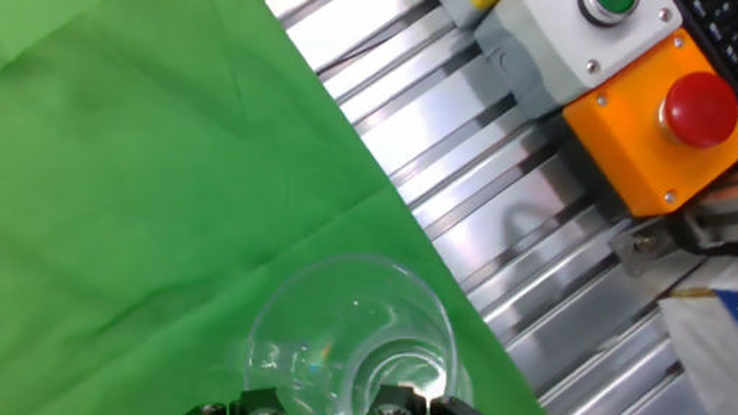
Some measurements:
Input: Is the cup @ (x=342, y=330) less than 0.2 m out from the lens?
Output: nope
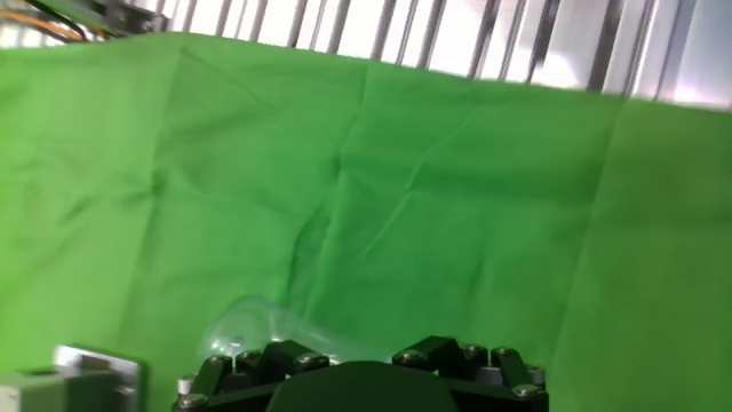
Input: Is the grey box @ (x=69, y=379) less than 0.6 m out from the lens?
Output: yep
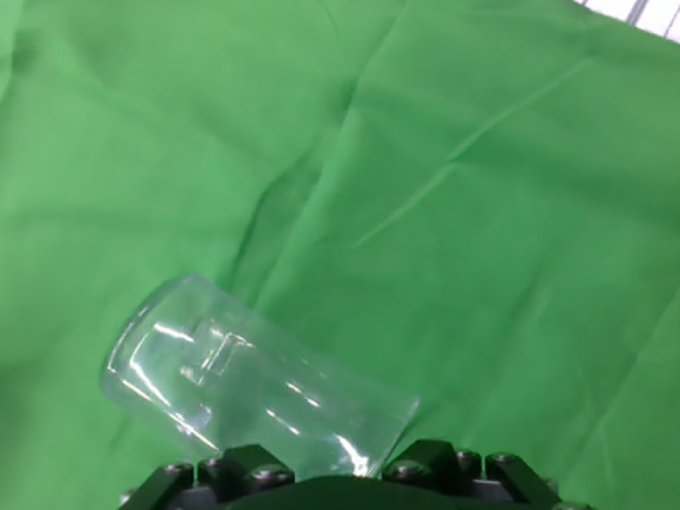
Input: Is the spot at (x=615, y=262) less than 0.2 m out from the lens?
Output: nope
